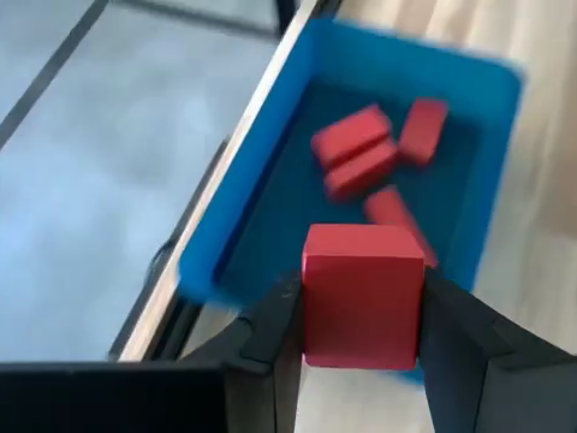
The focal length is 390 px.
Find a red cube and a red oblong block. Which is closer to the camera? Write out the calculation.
Red cube: at (358, 131), depth ~ 32.4 cm
Red oblong block: at (361, 259), depth ~ 9.2 cm
Compare the depths: 9.2 < 32.4
Answer: red oblong block
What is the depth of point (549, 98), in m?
0.366
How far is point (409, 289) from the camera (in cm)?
9.2
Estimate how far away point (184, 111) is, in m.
1.440
